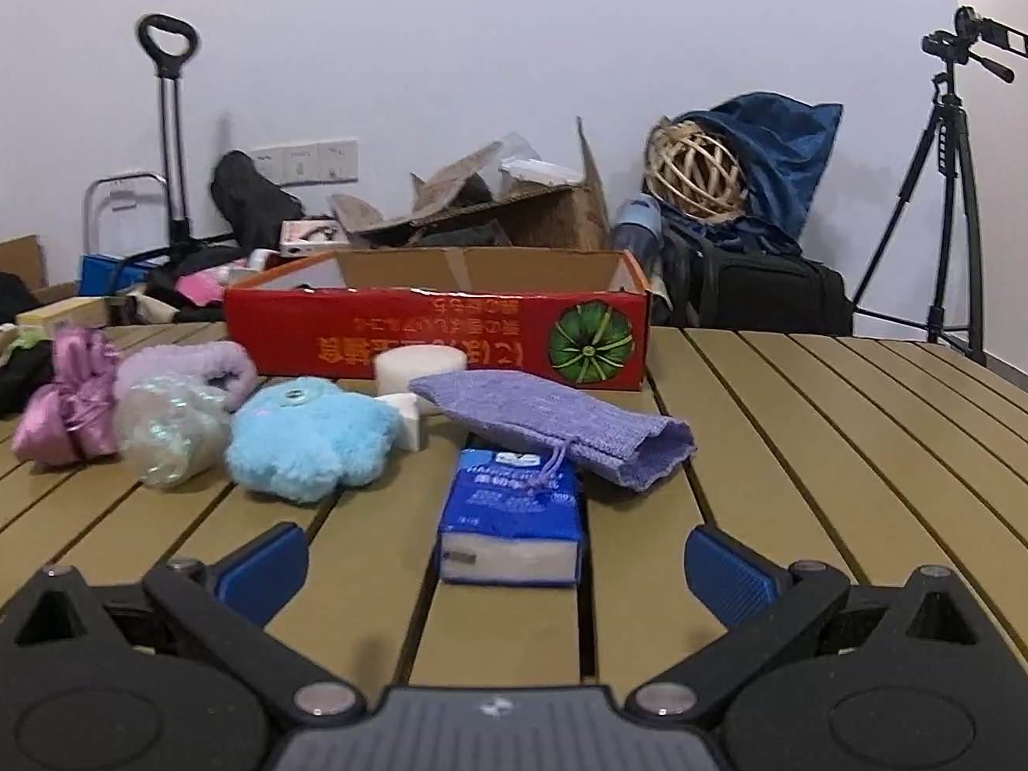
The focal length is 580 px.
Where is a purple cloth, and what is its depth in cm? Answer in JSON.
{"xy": [520, 412], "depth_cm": 28.6}
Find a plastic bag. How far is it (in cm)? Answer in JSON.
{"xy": [169, 419], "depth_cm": 26.1}
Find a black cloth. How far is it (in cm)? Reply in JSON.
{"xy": [26, 376], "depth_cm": 37.7}
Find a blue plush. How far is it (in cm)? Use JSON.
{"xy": [303, 436], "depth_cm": 26.8}
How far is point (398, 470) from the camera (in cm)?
29.9
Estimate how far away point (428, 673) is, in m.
0.17
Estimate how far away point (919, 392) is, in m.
0.40
